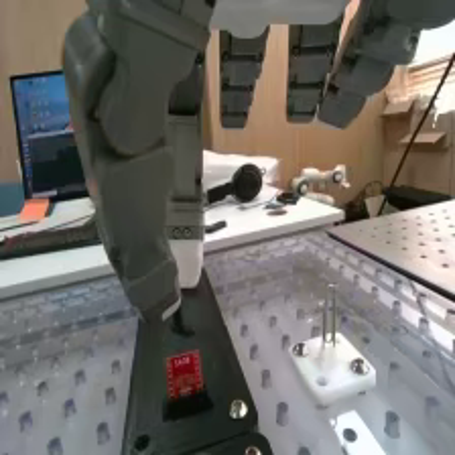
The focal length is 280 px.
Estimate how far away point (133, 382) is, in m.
0.18
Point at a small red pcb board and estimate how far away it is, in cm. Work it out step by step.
Position in the image: (183, 372)
Endpoints: (167, 375), (202, 375)
Apparent span = 202 − 167 = 35 px
Physical span ≈ 2.0 cm
Depth = focal length × physical span ÷ apparent span = 280 × 2.0 ÷ 35 = 16.0 cm
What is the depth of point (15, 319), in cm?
29.2
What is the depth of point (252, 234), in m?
0.70
